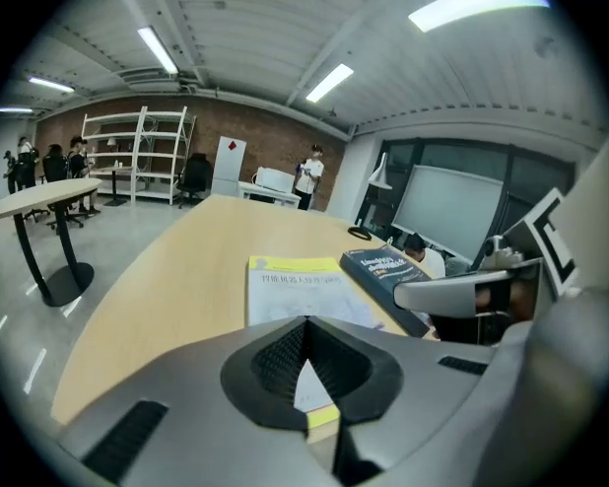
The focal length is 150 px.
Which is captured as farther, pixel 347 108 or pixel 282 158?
pixel 282 158

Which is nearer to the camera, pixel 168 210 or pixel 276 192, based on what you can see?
pixel 276 192

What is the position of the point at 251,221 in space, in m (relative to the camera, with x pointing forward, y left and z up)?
(0.524, 0.192, 0.081)

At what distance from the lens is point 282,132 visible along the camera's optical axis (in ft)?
10.071

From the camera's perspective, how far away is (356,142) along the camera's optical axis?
3.251 metres

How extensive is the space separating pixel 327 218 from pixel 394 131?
2.875 meters

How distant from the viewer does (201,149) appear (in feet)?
8.727

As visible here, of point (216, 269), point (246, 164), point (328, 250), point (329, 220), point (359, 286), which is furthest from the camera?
point (246, 164)

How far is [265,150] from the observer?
314.6 cm

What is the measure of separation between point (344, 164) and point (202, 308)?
433.1 centimetres

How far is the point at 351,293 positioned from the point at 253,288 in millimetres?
167

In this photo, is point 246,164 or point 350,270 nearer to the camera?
point 350,270

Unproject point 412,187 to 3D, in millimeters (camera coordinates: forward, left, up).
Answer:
(2271, -1961, 1016)

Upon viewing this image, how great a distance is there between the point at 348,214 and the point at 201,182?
3.329m

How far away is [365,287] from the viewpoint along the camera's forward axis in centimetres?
30.7

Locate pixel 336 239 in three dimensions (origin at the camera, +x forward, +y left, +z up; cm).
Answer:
(61.2, -13.3, 1.9)

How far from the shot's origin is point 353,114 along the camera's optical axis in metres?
2.608

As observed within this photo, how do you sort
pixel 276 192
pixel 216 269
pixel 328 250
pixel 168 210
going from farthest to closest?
1. pixel 168 210
2. pixel 276 192
3. pixel 328 250
4. pixel 216 269

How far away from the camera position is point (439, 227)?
183.2cm

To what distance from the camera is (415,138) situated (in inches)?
83.24

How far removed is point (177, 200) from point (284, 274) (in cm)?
397.6

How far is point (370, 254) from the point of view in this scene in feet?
1.245

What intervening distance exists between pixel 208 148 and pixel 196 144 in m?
0.304
